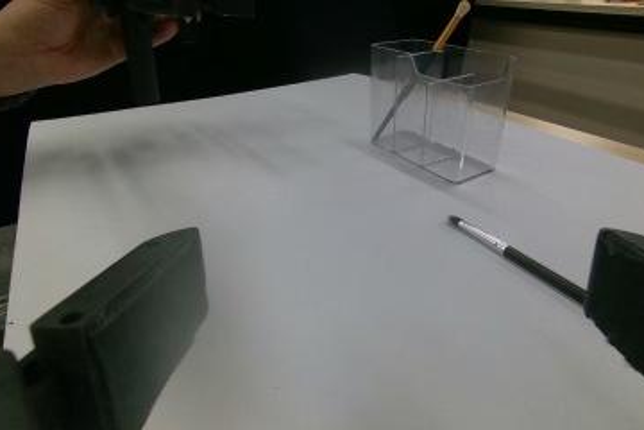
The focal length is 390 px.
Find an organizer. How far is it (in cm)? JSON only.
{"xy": [439, 90], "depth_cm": 31.8}
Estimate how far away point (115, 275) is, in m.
0.065
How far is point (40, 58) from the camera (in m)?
0.332
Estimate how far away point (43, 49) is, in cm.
32.8
